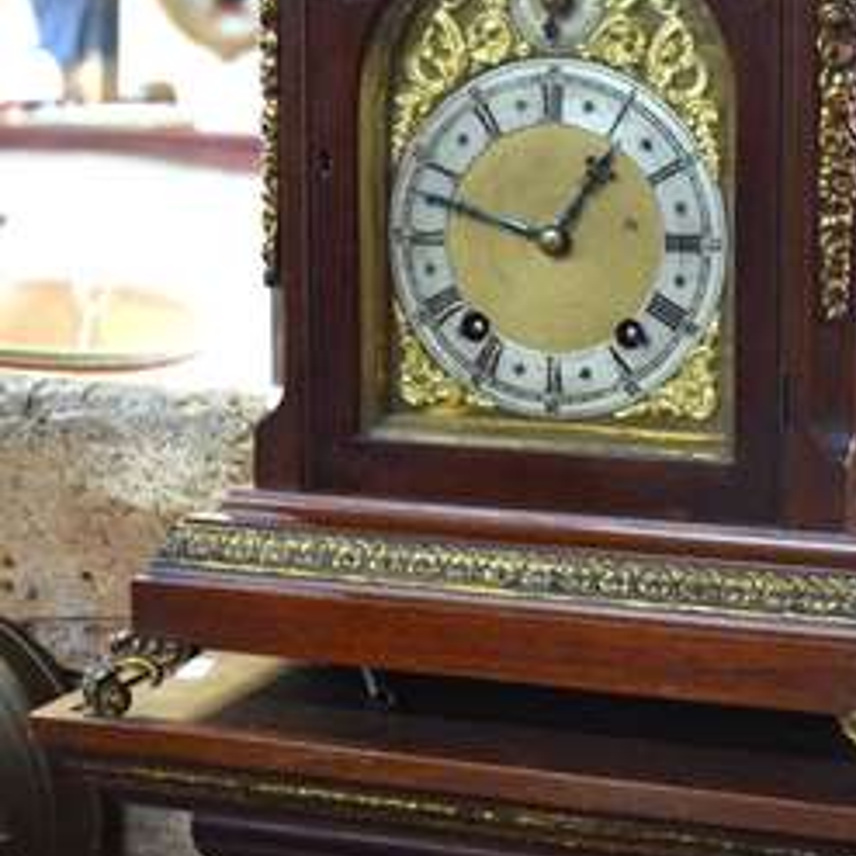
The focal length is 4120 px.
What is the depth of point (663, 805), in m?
1.496
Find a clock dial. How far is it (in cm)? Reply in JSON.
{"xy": [556, 237], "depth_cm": 154.2}
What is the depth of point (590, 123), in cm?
154.1
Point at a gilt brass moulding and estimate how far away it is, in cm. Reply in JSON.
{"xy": [587, 566], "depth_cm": 152.8}
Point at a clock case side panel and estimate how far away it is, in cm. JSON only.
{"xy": [843, 348], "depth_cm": 151.3}
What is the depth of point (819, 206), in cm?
150.9
